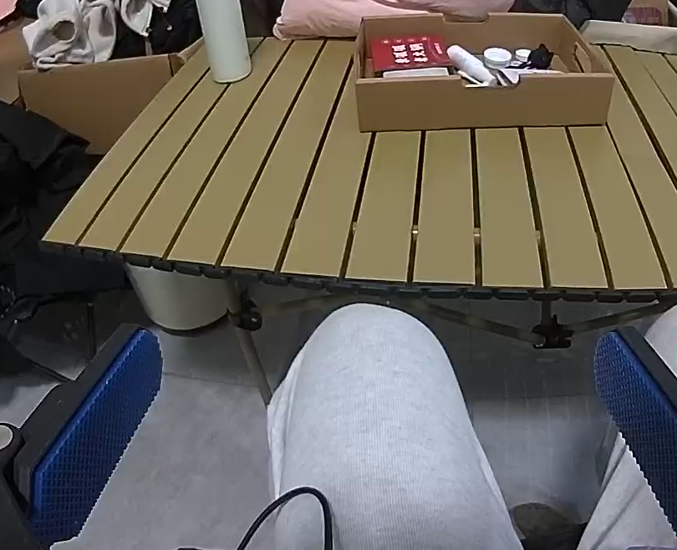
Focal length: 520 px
How far apart, point to point, are the slatted wooden table at (497, 201) and the shallow cardboard box at (485, 100) (centimeters)?
The vector from the slatted wooden table at (497, 201) to the shallow cardboard box at (485, 100) has a length of 13.7 cm.
How far apart, point to point, are the red box at (409, 52) and the small white jar at (497, 56) (centimeters)?
The vector from the red box at (409, 52) to the small white jar at (497, 56) has a length of 13.1 cm.
How far apart, point to point, are the tall white bottle at (219, 10) and the surface at (133, 226) (centimeters)?
The vector from the tall white bottle at (219, 10) to the surface at (133, 226) has a length of 33.9 cm.
